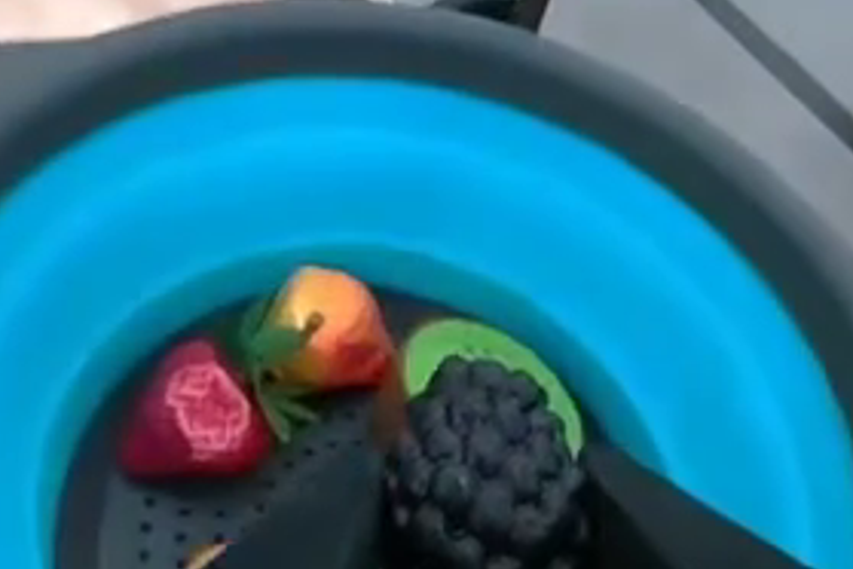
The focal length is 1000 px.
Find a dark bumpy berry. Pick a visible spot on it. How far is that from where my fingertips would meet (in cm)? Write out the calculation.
Where the fingertips would meet: pixel (487, 487), depth ≈ 10.9 cm
Dark bumpy berry: pixel (484, 478), depth ≈ 9.4 cm
Ahead = object depth - fingertip depth = 9.4 - 10.9 = -1.5 cm
Right of the fingertips ≈ -0.2 cm
Down from the fingertips ≈ -0.3 cm
Straight-line distance = √(ahead² + right² + down²) = √((-1.5)² + (-0.2)² + (-0.3)²) = 1.5 cm
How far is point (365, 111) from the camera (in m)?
0.243
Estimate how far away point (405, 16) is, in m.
0.236
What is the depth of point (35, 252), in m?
0.207
